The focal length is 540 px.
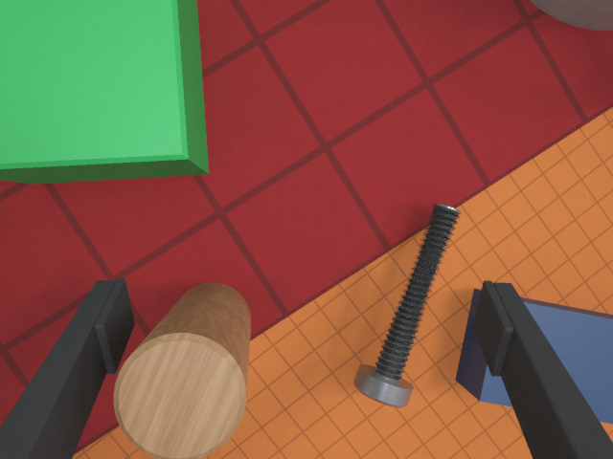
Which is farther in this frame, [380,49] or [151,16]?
[380,49]

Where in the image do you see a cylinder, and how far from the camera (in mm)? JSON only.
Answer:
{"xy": [188, 377], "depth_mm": 106}

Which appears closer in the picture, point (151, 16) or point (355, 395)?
point (151, 16)

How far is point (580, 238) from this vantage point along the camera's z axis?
0.642 ft

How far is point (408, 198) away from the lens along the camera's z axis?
0.612 ft

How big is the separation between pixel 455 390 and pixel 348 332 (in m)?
0.045

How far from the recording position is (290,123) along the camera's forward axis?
0.182m

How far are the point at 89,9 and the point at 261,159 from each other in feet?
0.242

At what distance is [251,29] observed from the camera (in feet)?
0.590

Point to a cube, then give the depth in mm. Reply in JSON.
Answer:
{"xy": [101, 90], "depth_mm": 122}

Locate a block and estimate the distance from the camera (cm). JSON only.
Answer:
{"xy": [570, 341], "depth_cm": 17.4}

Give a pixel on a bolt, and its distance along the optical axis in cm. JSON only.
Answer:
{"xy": [407, 318], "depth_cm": 17.5}

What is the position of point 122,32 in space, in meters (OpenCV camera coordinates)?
(-0.042, -0.045, 0.122)

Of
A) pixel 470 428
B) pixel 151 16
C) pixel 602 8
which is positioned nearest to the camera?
pixel 151 16

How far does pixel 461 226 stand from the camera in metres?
0.191

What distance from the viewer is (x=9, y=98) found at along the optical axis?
0.396 ft

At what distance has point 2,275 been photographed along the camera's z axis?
0.175 metres

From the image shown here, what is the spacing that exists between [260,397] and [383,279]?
59mm

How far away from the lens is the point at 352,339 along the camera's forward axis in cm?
18.9

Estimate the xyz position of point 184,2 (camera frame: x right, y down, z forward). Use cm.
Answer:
(-3.1, -5.9, 13.9)

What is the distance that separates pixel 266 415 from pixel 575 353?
104mm
